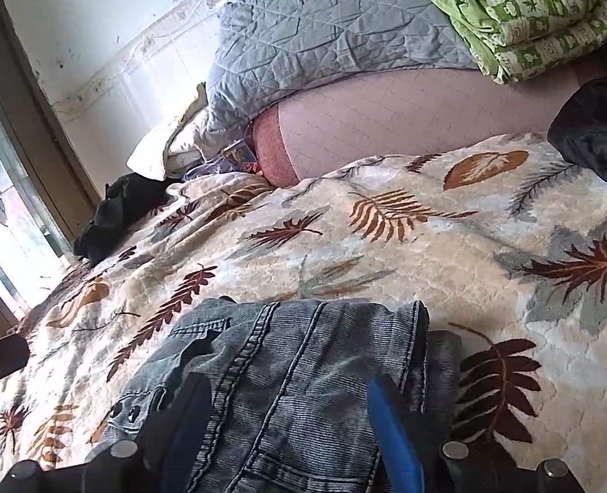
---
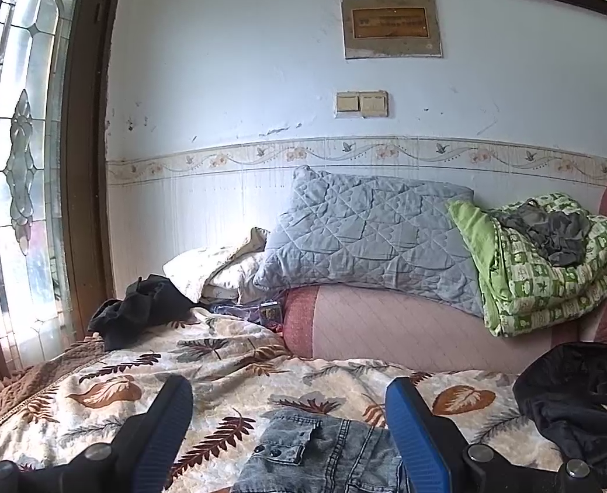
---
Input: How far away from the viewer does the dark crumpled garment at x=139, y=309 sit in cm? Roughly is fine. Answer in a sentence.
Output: Judging by eye, the dark crumpled garment at x=139, y=309 is 94 cm from the camera.
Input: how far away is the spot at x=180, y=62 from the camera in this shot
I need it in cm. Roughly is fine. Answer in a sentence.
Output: The camera is separated from the spot at x=180, y=62 by 128 cm.
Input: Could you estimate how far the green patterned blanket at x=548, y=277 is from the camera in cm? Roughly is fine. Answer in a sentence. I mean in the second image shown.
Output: From where the picture was taken, the green patterned blanket at x=548, y=277 is about 66 cm away.
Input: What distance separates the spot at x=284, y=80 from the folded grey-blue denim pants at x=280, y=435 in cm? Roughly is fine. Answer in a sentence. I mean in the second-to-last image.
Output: Going straight from the spot at x=284, y=80 to the folded grey-blue denim pants at x=280, y=435 covers 70 cm.
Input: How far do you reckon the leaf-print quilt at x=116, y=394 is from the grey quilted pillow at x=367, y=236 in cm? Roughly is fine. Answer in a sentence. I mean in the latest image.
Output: The straight-line distance between the leaf-print quilt at x=116, y=394 and the grey quilted pillow at x=367, y=236 is 69 cm.
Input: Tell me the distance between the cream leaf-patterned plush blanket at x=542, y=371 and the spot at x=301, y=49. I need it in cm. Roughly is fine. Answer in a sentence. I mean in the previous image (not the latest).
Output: As the crow flies, the cream leaf-patterned plush blanket at x=542, y=371 to the spot at x=301, y=49 is 68 cm.
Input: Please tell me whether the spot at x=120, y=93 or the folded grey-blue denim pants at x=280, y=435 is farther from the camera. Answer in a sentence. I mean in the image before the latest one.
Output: As for the spot at x=120, y=93 and the folded grey-blue denim pants at x=280, y=435, the farther away is the spot at x=120, y=93.
